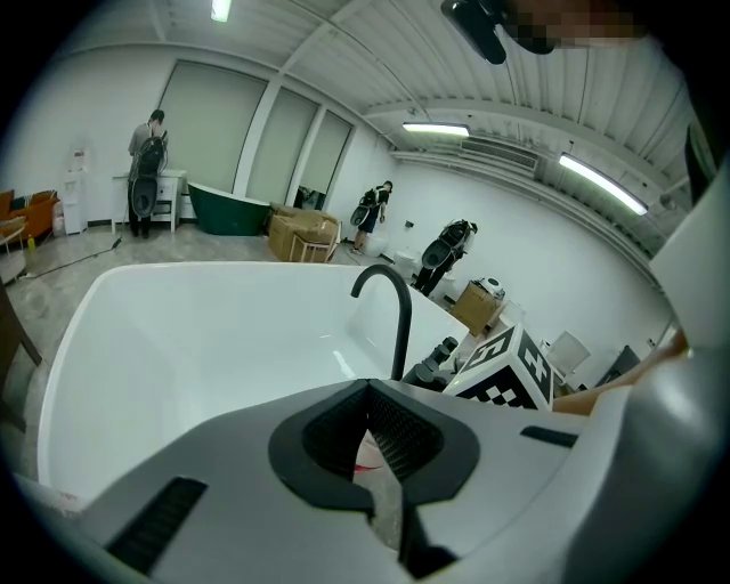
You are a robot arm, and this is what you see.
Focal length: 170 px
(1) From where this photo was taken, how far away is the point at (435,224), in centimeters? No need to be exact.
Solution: 344
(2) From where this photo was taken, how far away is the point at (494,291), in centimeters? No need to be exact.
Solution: 219
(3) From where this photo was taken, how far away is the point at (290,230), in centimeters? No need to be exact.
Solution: 190
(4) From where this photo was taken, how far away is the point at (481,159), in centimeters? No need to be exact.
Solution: 214
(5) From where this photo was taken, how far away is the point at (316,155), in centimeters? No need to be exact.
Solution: 279
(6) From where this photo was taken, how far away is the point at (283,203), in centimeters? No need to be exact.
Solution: 299
